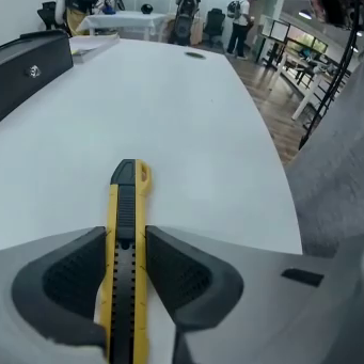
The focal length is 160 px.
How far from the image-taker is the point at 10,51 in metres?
0.102

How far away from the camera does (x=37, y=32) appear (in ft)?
0.476

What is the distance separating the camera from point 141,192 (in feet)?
0.375

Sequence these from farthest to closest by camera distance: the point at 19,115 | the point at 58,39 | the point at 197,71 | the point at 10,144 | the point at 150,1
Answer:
the point at 150,1 → the point at 197,71 → the point at 58,39 → the point at 19,115 → the point at 10,144

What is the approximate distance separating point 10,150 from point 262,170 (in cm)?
28.7

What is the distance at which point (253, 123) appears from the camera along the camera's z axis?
9.73 inches

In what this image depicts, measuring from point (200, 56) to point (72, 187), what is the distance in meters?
0.515

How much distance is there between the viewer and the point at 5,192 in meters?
0.087

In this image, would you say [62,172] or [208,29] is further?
[208,29]

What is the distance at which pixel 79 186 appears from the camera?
0.386 feet

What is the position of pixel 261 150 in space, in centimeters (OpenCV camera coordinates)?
(10.4, -3.8, 21.4)

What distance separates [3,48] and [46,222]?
35.6 cm

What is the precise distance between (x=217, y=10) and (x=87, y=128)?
5546 millimetres

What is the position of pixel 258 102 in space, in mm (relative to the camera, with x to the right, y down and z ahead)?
(1147, -1042, 2171)

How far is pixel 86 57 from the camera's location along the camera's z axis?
0.251 m

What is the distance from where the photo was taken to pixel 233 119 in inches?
9.40

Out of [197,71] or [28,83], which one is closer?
[28,83]
